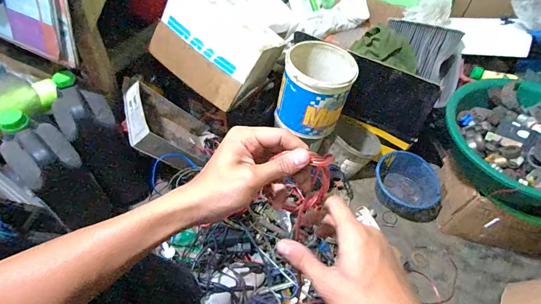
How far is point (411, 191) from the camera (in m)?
0.894
